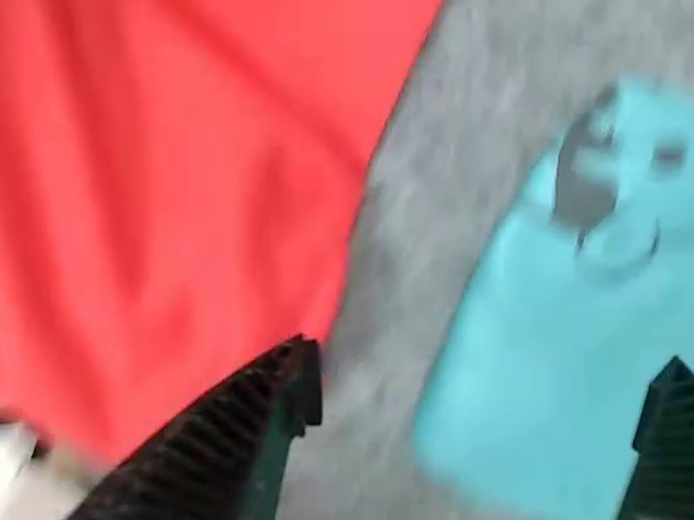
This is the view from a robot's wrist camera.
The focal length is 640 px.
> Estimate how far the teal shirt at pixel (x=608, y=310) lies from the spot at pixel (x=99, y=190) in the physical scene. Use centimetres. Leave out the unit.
17.6
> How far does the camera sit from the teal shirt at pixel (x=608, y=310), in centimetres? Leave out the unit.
21.5
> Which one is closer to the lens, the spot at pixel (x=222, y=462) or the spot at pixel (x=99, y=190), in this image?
spot at pixel (x=222, y=462)
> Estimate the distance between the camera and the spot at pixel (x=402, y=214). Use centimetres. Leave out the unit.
22.2
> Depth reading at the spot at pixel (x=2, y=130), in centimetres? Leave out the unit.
21.1
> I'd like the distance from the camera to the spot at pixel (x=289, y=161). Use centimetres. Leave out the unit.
21.4
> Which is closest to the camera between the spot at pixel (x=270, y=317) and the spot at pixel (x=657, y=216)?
spot at pixel (x=657, y=216)
